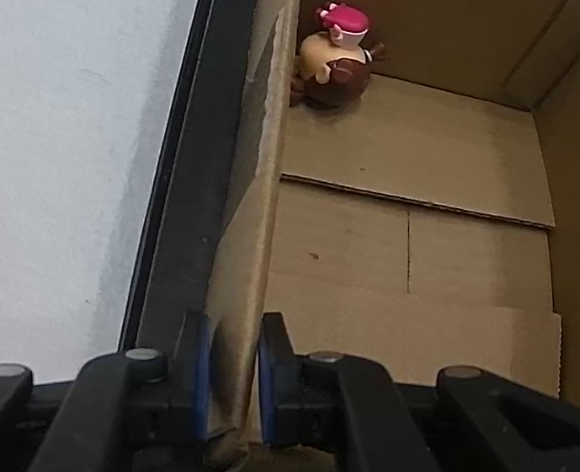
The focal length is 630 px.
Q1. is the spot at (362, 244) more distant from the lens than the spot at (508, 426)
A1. yes

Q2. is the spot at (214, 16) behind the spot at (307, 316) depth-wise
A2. yes

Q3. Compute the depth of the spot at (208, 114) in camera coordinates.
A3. Looks like 27.2cm.

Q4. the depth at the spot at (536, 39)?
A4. The depth is 25.6cm.

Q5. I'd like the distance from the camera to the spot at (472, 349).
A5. Looks like 24.3cm.

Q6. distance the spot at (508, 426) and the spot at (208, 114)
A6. Roughly 21.8cm.

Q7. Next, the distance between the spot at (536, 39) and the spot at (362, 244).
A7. Close to 12.0cm.

